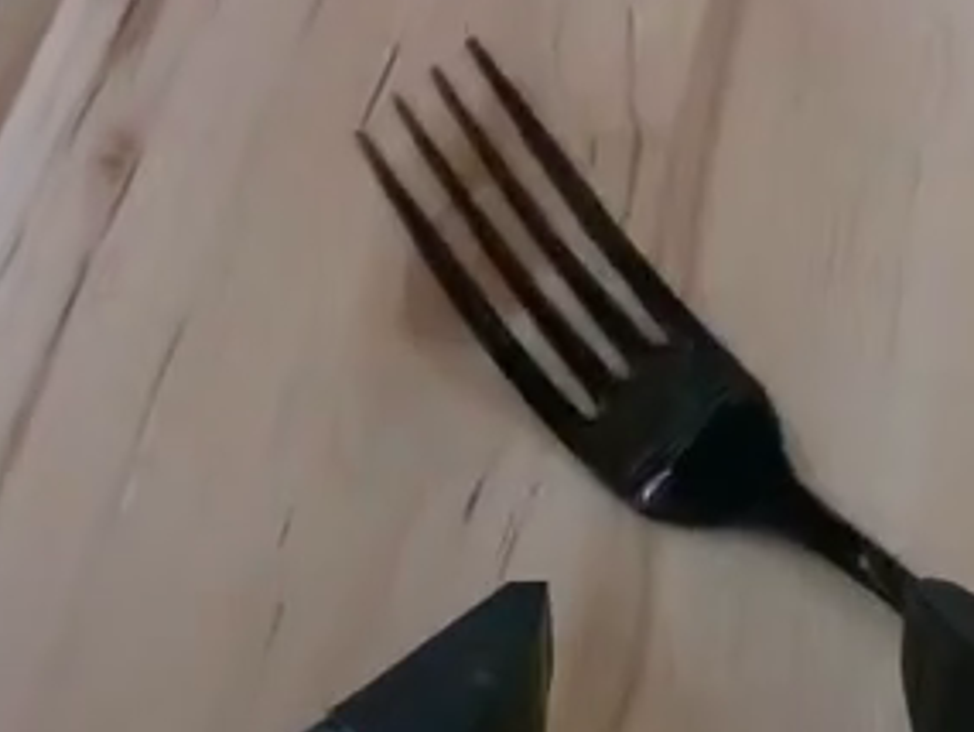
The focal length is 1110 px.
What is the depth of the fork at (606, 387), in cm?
15.3
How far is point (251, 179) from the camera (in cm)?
14.8
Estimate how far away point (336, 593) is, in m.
0.13
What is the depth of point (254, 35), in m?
0.15
